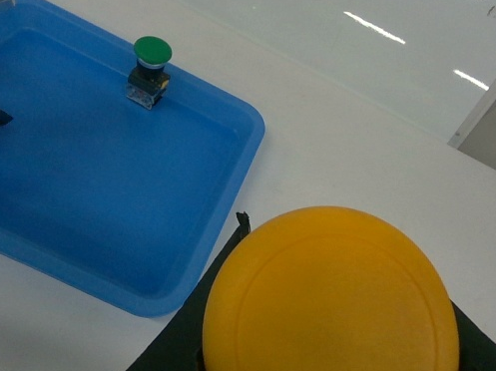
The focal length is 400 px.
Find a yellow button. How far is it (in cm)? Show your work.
Position in the image: (330, 299)
Endpoints: (210, 292), (447, 292)
Span in the image = 447 - 210 = 237 px
Actual span ~ 3.9 cm
Distance from the camera = focal length * actual span / span in the image = 400 * 3.9 / 237 = 6.6 cm
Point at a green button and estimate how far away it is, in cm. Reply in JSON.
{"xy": [153, 62], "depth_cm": 39.4}
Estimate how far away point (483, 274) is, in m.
0.492
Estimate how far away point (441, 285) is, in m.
0.067
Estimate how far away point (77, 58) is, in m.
0.455
